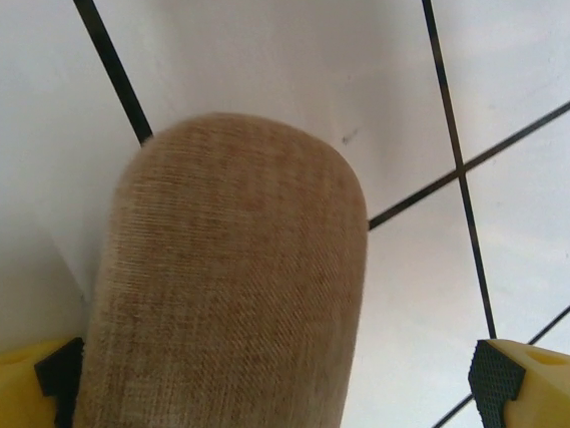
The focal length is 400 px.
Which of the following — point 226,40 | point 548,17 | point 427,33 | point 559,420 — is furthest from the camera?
point 548,17

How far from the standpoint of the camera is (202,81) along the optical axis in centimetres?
9.9

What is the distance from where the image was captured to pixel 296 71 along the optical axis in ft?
0.364

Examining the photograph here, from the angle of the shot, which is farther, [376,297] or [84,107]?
[376,297]

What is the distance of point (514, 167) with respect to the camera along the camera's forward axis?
0.534 ft

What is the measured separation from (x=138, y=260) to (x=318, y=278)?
0.039m

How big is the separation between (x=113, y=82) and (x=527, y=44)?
5.98 inches

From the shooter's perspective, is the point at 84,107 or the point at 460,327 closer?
the point at 84,107

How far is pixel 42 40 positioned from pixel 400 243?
0.119 m

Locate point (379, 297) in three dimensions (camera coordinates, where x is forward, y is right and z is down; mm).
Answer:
(139, 33, 29)

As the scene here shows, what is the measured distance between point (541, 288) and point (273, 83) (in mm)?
161

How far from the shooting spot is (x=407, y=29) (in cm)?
12.6

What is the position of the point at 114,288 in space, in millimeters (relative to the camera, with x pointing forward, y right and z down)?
(79, -34, 15)

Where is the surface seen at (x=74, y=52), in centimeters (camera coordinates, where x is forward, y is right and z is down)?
(8.6, -4.7, -3.6)

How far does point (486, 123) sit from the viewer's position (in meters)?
0.151

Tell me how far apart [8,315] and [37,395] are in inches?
0.90

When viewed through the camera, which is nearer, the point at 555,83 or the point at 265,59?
the point at 265,59

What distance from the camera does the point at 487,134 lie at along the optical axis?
152 mm

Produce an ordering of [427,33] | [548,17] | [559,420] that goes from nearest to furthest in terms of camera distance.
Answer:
[559,420], [427,33], [548,17]

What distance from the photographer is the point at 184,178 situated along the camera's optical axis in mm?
82

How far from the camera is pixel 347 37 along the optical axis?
11.7 centimetres

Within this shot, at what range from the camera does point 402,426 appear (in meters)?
0.157

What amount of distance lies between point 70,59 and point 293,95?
0.056 meters
